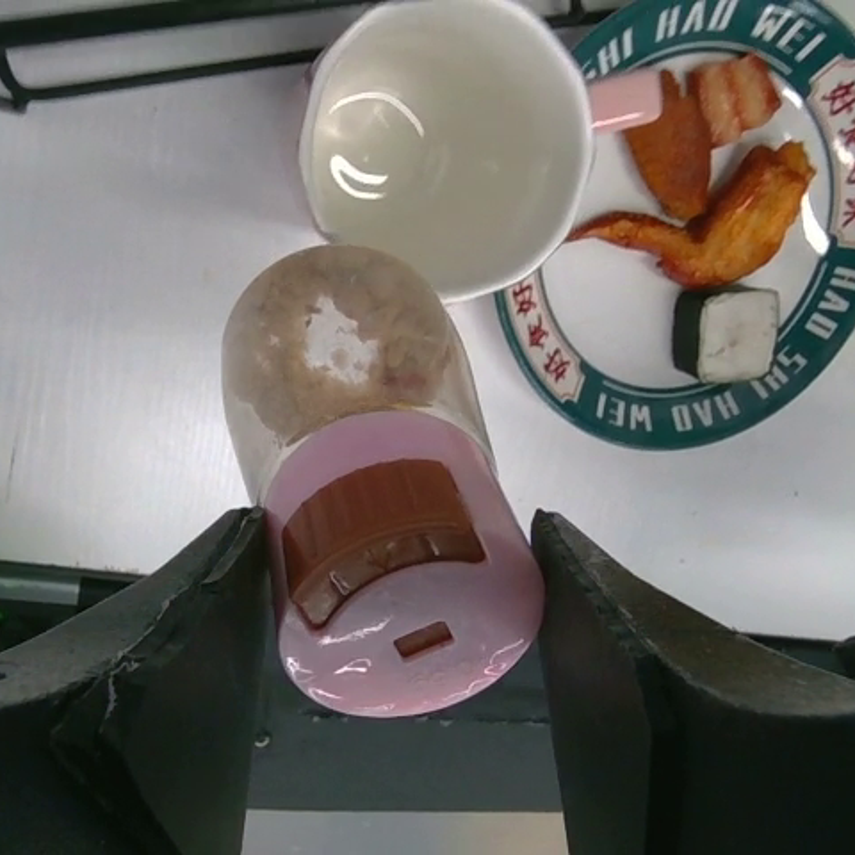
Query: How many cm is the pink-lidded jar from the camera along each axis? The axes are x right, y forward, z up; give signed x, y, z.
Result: -0.1, 11.7, -2.1
